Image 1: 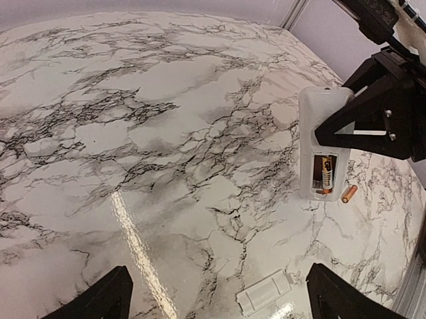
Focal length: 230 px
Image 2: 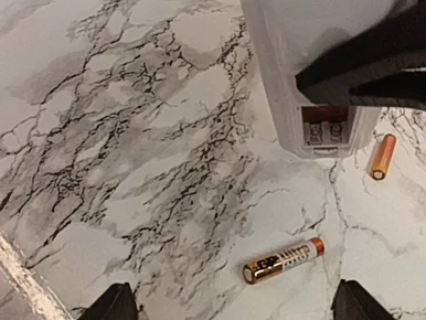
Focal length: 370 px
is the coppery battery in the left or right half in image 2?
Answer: Right.
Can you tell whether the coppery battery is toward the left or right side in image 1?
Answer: Right.
